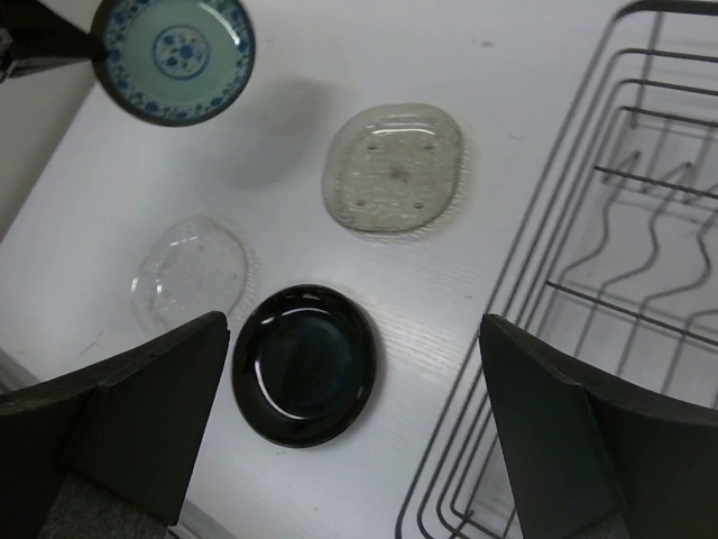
Increasing the gripper's distance from the teal plate located at (x=177, y=64) requires a lateral move to the right.
Direction to move the gripper sideways, toward the dish rack located at (x=607, y=277): right.
the location of the black plate located at (x=305, y=353) relative to the dish rack located at (x=607, y=277), in camera left/right, up/down, forward/back: 10.2 inches left, 2.9 inches down and 2.5 inches forward
